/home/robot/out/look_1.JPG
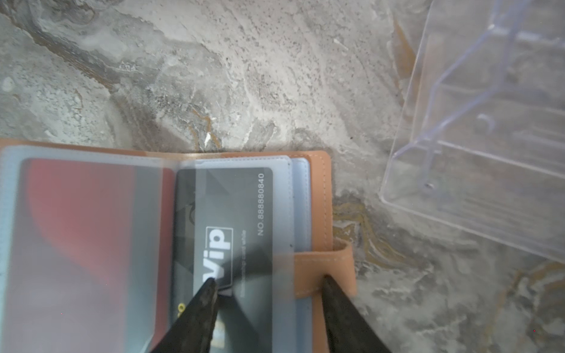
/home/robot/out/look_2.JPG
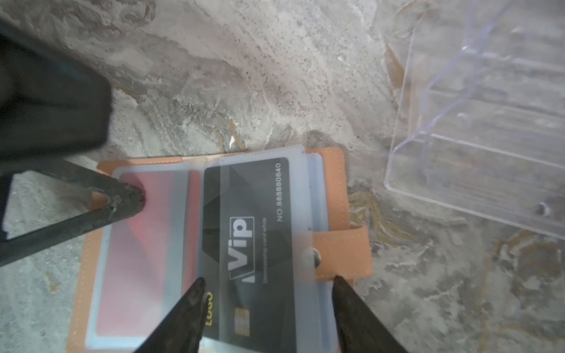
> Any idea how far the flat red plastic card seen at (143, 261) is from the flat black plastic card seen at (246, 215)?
Roughly 6.7 centimetres
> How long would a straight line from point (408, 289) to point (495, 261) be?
Roughly 4.9 centimetres
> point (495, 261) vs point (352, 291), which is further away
Point (495, 261)
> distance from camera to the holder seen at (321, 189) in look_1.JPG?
Roughly 10.4 centimetres
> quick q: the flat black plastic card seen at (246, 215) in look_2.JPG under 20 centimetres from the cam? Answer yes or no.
Yes
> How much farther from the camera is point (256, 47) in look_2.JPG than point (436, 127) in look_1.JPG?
3.4 centimetres
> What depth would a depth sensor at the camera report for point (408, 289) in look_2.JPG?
Roughly 11.7 centimetres
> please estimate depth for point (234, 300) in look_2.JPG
Roughly 10.0 centimetres
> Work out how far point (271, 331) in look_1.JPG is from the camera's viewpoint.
Roughly 9.0 centimetres
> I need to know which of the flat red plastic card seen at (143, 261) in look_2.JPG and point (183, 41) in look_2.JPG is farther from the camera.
Point (183, 41) in look_2.JPG
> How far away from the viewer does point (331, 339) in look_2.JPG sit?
Roughly 10.2 centimetres
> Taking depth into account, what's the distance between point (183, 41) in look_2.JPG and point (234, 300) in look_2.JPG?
Roughly 16.3 centimetres
